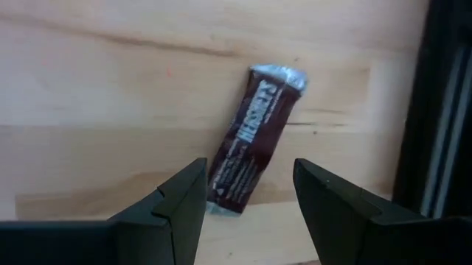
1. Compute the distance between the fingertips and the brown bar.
20 mm
